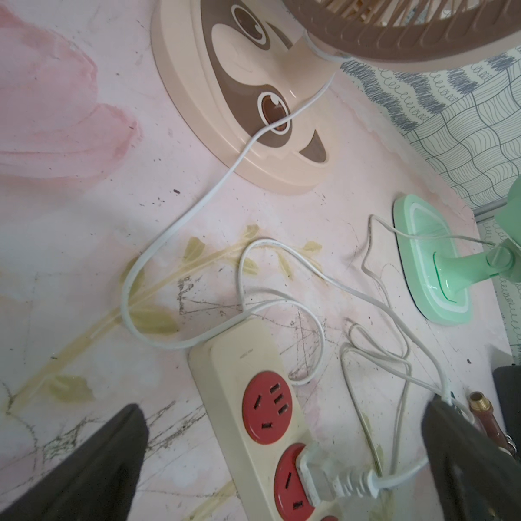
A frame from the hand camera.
The picture puts the power strip at 237,370 at a depth of 17 cm.
With the gripper as reference, the power strip at 237,370 sits to the left.
